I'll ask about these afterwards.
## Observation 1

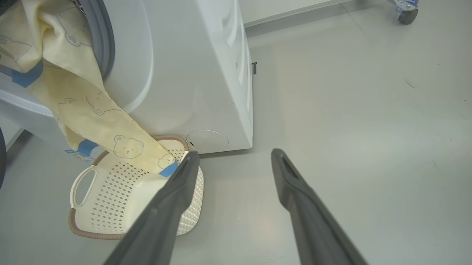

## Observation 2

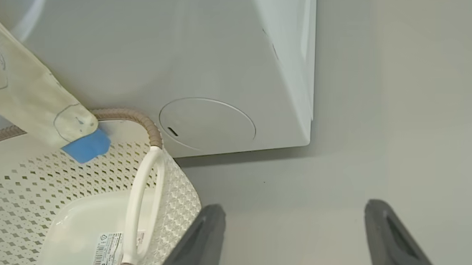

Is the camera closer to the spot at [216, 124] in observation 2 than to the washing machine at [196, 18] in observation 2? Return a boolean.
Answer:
False
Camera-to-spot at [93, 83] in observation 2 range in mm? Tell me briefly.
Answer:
Its depth is about 401mm.
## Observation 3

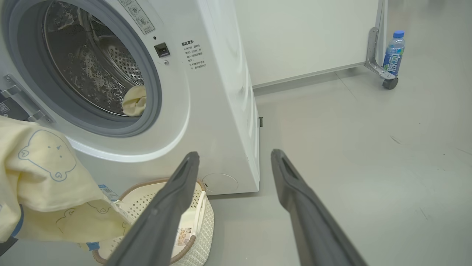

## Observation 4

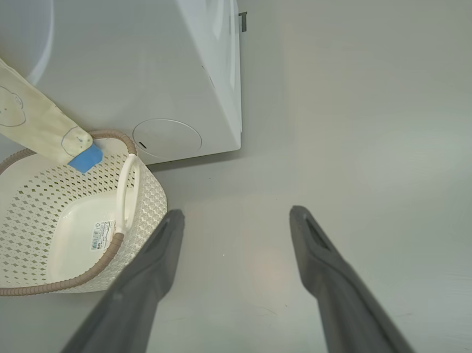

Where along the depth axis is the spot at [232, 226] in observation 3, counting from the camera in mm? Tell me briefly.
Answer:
Maybe 555mm.
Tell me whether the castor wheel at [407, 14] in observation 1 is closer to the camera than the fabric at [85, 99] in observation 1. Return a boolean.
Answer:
False
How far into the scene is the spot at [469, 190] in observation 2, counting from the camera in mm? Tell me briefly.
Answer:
367mm from the camera.
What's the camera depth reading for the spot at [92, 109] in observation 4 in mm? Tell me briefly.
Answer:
Roughly 389mm from the viewpoint.
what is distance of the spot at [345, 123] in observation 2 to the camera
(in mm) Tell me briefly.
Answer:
The spot at [345, 123] in observation 2 sits about 485mm away.
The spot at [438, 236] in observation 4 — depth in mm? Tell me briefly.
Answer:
363mm or so.
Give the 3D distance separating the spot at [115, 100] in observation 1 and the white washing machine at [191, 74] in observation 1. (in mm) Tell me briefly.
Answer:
Looks like 209mm.
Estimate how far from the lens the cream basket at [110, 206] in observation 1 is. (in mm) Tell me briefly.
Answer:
Depth: 505mm.
